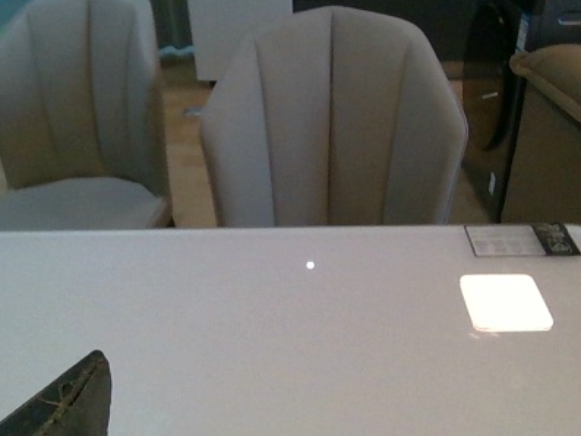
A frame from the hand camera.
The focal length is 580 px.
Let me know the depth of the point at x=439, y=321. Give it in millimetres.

About 644 millimetres from the camera.

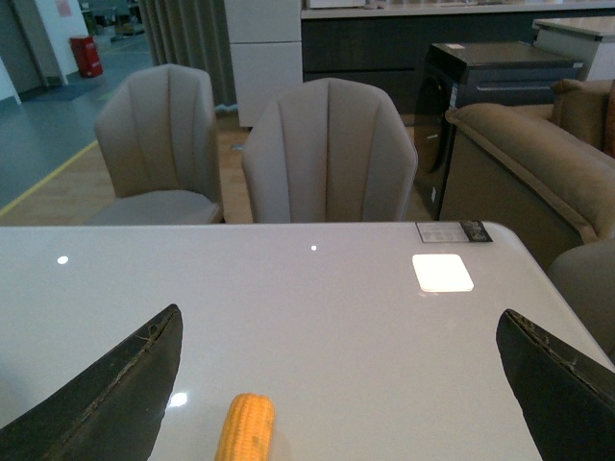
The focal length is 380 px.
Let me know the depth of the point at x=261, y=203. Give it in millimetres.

About 1011 millimetres from the camera.

